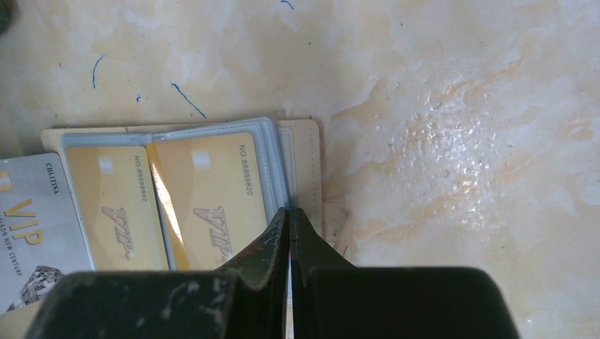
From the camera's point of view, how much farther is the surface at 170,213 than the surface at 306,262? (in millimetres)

77 mm

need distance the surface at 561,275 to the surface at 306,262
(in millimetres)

131 mm

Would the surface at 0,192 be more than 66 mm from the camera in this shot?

yes

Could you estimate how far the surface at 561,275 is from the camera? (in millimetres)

137 mm

